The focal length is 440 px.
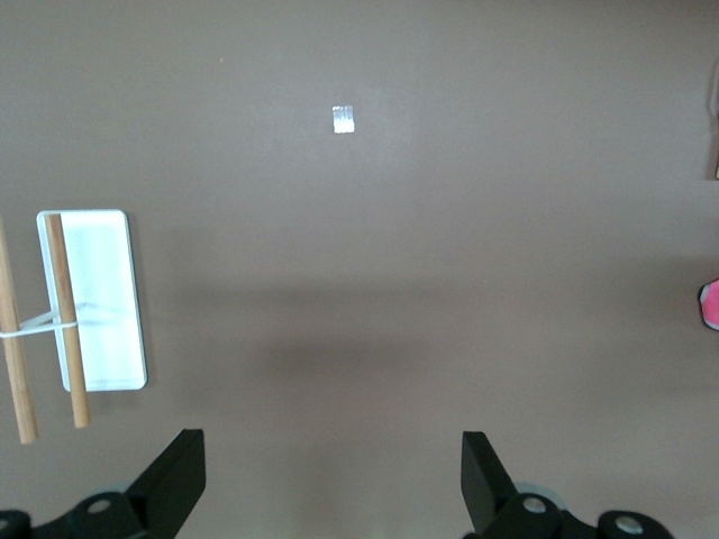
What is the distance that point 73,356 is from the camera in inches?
18.80

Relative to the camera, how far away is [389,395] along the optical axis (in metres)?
0.620

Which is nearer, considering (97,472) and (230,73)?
(230,73)

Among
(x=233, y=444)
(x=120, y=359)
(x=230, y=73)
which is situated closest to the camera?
(x=230, y=73)

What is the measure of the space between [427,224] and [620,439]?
0.449 m

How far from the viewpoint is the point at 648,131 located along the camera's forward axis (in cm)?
57.0

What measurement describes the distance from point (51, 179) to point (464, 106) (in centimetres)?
52.6

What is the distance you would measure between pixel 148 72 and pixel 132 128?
0.070m

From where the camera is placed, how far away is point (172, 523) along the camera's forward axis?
4.93 inches

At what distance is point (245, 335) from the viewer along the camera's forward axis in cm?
59.1

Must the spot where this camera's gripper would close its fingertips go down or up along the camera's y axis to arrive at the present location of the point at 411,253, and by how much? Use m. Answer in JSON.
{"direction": "up", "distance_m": 0.090}

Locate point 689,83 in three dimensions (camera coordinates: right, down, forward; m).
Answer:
(0.424, -0.248, 0.561)

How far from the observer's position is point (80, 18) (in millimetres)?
506

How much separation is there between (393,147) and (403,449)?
428 mm

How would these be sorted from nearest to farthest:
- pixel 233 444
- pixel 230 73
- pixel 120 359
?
pixel 230 73
pixel 120 359
pixel 233 444

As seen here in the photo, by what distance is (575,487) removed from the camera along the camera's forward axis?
66.9cm

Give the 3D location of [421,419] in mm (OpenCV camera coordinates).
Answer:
(85, 210, 630)

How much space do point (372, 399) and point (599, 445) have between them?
1.173 ft

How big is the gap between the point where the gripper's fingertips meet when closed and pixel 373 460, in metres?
0.521

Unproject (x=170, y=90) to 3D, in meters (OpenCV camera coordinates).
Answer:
(-0.235, -0.224, 0.526)

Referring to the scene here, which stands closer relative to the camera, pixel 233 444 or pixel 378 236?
pixel 378 236

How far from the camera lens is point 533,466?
65.7cm

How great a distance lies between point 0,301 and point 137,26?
13.54 inches

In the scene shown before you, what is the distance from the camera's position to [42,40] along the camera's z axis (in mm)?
508

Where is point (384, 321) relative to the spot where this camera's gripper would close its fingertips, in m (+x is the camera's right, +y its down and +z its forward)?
(0.040, 0.003, 0.434)

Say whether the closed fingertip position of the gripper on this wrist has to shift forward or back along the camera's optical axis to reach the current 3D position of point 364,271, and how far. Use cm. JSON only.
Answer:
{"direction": "forward", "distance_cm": 41.9}
